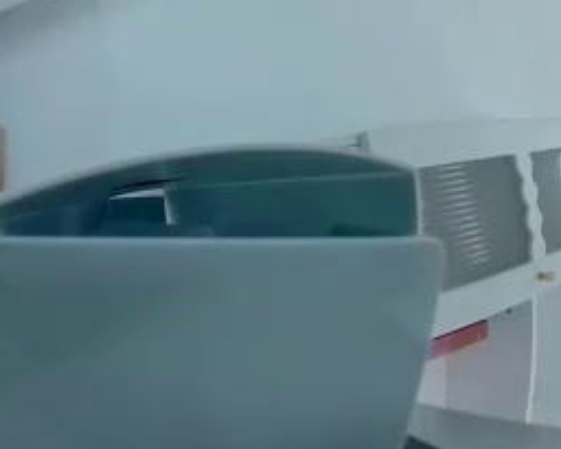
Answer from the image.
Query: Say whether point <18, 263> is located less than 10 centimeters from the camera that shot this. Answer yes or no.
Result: Yes.
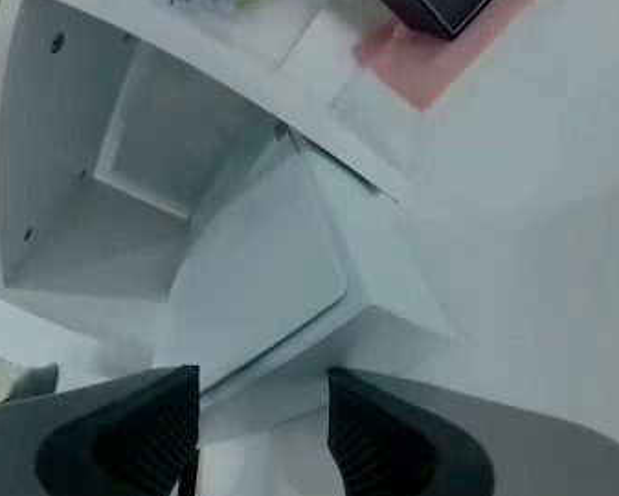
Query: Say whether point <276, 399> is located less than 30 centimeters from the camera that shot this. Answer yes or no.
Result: Yes.
